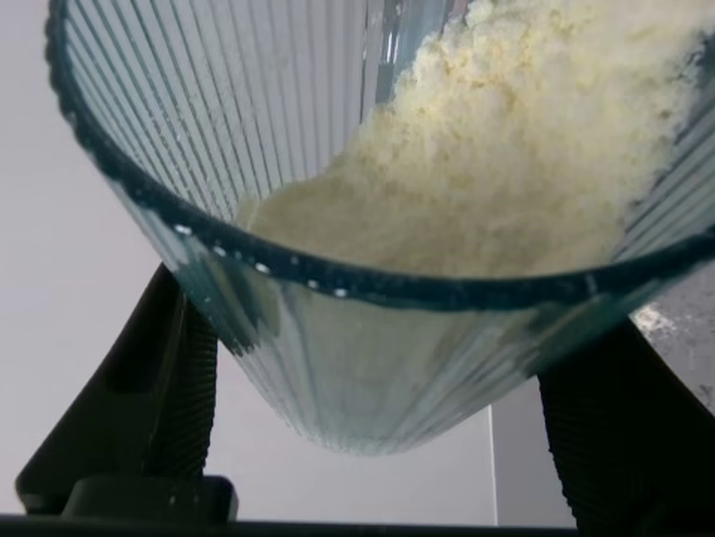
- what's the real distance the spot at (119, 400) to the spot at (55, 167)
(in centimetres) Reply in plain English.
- I get 41.1 cm.
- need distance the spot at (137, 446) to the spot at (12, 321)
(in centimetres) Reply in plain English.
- Somewhere around 47.7 cm.
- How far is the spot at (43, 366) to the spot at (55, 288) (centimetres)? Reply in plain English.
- Close to 8.9 cm.
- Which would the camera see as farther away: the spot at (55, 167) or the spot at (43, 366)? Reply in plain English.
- The spot at (43, 366) is further.
